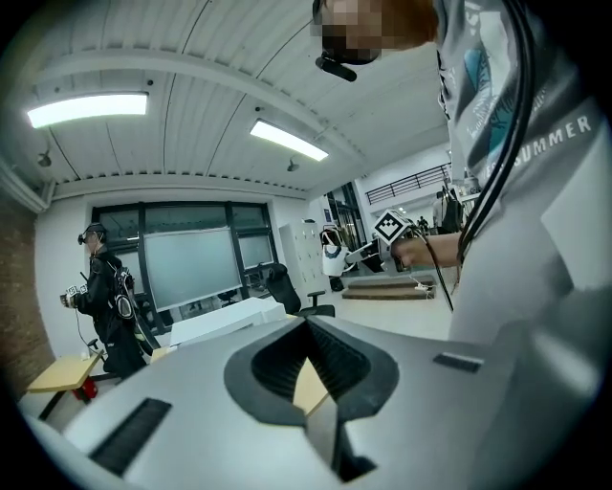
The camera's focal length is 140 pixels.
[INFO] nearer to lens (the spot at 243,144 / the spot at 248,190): spot at 243,144
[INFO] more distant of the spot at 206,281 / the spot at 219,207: spot at 219,207
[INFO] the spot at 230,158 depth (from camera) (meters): 2.08
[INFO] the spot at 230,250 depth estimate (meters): 2.92
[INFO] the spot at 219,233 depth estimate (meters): 2.79
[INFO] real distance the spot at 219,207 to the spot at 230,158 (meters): 1.21
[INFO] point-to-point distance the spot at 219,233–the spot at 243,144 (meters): 1.84
